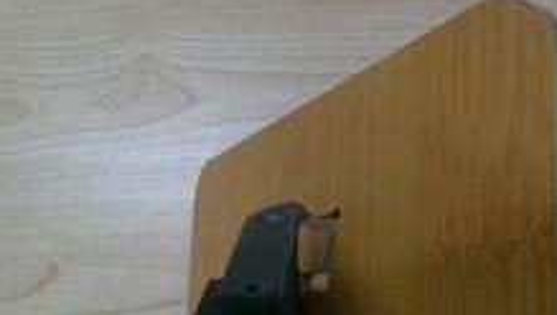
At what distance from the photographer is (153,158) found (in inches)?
7.74

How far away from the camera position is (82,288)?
19.3 centimetres

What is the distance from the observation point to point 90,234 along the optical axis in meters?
0.20

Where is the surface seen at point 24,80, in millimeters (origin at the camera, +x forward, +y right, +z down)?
(221, -95, -28)

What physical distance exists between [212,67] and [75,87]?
0.05 meters

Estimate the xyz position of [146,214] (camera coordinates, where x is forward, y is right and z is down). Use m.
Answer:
(0.192, -0.045, 0.020)

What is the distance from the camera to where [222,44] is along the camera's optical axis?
19.9 cm

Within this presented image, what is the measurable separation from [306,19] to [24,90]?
0.11 metres

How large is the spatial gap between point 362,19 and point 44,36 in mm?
121

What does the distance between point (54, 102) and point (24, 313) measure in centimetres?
7.7

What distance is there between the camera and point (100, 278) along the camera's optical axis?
0.19 metres

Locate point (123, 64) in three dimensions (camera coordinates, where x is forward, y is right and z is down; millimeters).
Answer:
(209, -55, -33)

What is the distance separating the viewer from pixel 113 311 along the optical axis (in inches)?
7.39

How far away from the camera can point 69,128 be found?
0.21 meters

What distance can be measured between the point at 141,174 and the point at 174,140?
16 mm

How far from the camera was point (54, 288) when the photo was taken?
7.74 inches

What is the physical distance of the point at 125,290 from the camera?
188 millimetres
